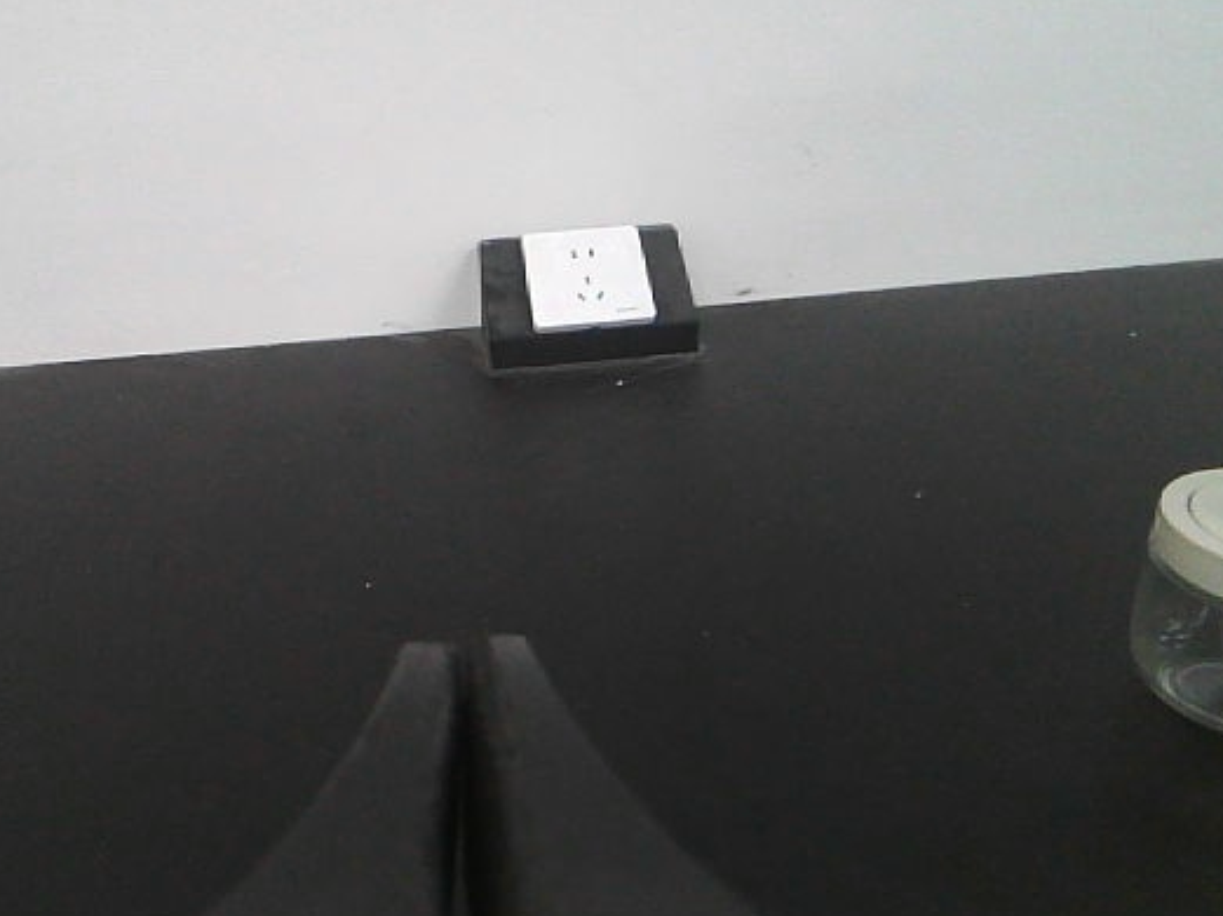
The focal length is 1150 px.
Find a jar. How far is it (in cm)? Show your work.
Location: (1184, 630)
Edge pixels: (1185, 475), (1185, 712)
Span in the image = 712 − 475 = 237 px
Physical span ≈ 8.9 cm
Distance from the camera = focal length × physical span ÷ span in the image = 1150 × 8.9 ÷ 237 = 43.2 cm
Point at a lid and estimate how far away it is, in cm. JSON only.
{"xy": [1196, 536], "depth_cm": 41.4}
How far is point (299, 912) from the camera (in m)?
0.070
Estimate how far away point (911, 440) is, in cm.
67.0
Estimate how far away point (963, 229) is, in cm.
88.2
